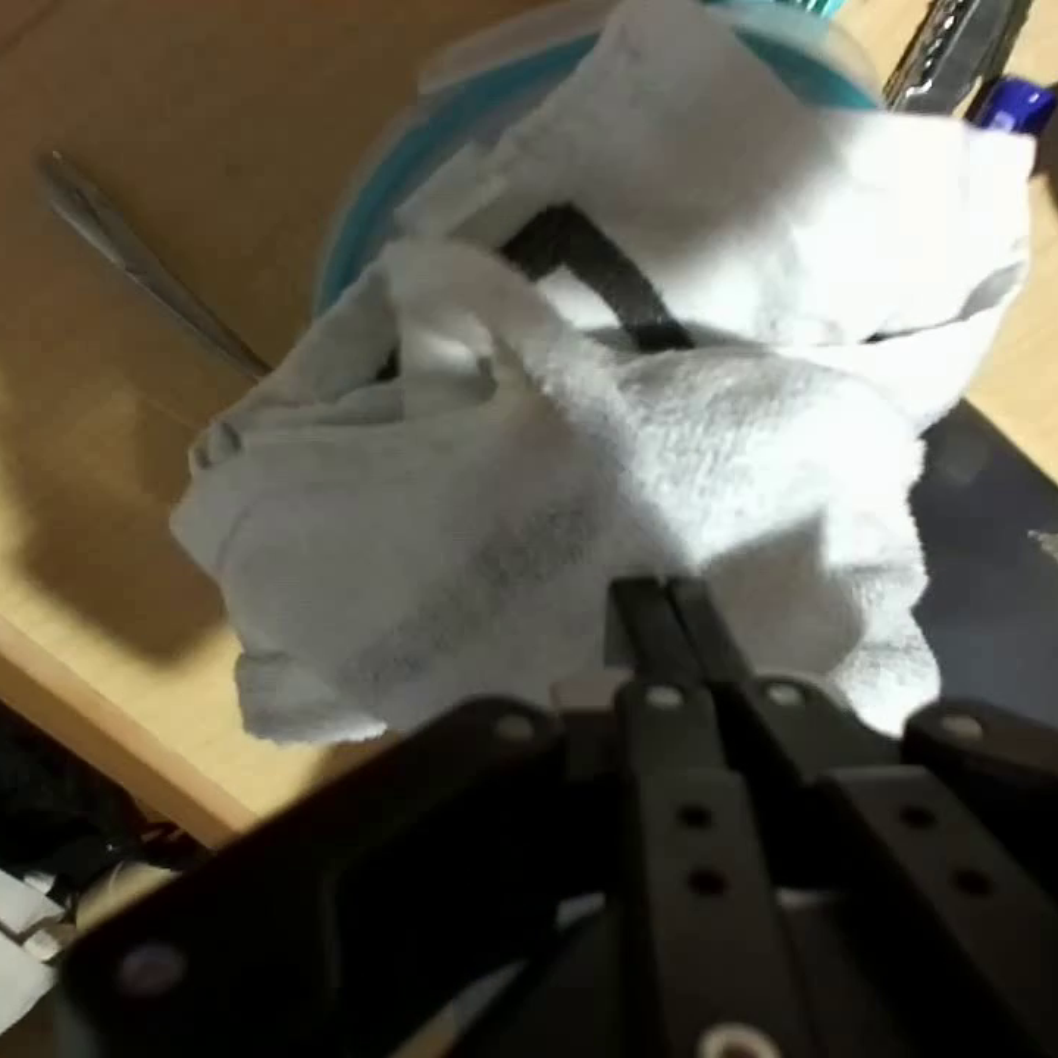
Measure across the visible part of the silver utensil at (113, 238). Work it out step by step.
Physical size ≈ 8.6 cm
Opposite edges: (37, 158), (235, 365)
Apparent size = √((235 − 37)² + (365 − 158)²) = 286 px
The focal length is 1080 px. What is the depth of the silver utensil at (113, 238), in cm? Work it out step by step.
Distance = focal length × physical size ÷ apparent size = 1080 × 8.6 ÷ 286 = 32.5 cm
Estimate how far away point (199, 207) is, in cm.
33.5
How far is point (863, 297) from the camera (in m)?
0.261
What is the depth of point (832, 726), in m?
0.123
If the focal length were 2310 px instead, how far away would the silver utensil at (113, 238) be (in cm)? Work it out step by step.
Distance = focal length × physical size ÷ apparent size = 2310 × 8.6 ÷ 286 = 69.5 cm
